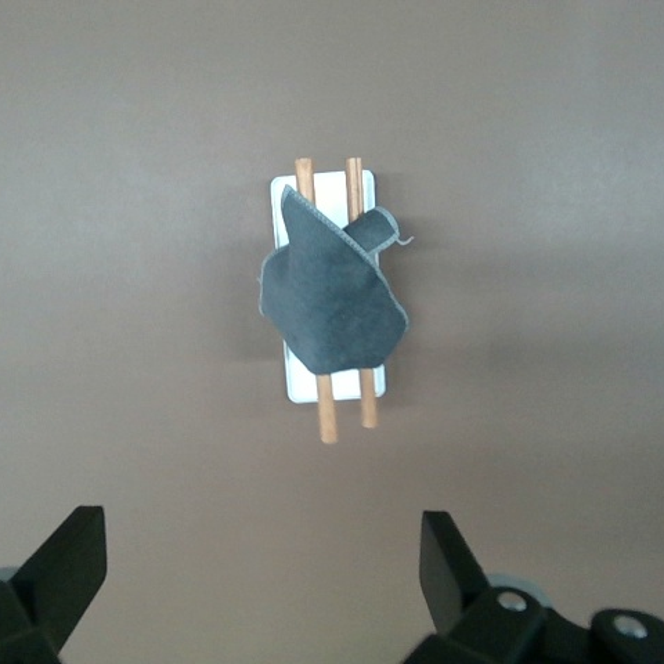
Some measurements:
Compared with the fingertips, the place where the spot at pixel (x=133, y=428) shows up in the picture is higher.
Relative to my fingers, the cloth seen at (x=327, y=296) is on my right.
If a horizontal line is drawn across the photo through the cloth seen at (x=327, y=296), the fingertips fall below it.
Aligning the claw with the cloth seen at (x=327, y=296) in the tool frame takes 3 cm to the right and 7 cm up.
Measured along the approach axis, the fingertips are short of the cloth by 29 cm.
